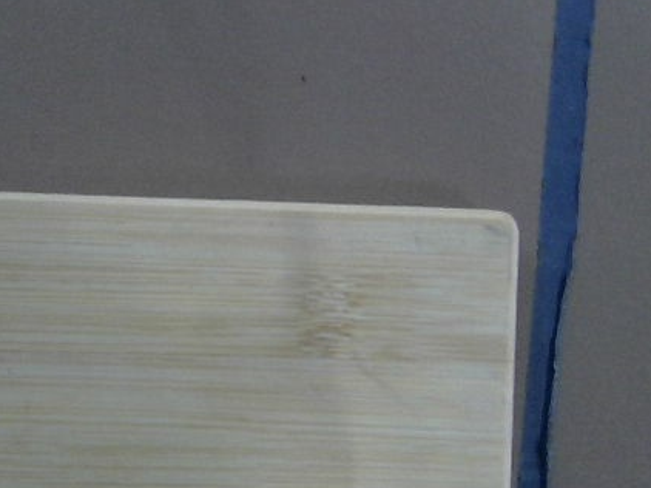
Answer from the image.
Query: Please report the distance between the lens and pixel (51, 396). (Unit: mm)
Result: 156
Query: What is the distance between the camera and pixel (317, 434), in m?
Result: 0.162
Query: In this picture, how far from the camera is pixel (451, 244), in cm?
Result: 16.9
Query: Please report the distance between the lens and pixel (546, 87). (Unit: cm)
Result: 18.6
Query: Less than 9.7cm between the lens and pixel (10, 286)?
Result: No.
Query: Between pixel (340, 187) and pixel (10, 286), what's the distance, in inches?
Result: 3.2
